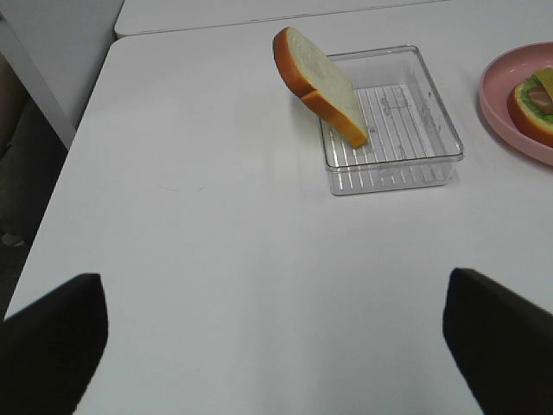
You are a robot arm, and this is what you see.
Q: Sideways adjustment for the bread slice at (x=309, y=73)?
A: Right: 4.0 cm.
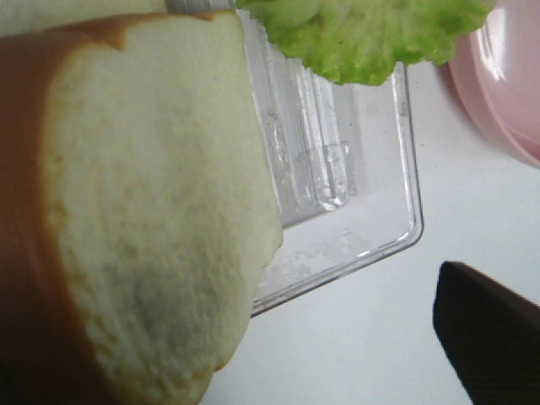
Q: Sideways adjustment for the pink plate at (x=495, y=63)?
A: Right: 13.4 cm.
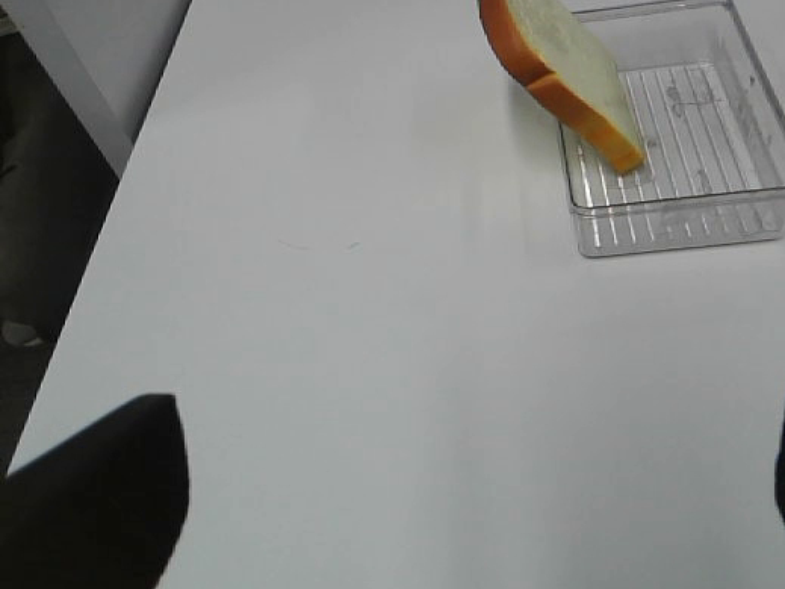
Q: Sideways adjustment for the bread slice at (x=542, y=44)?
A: Right: 4.0 cm.
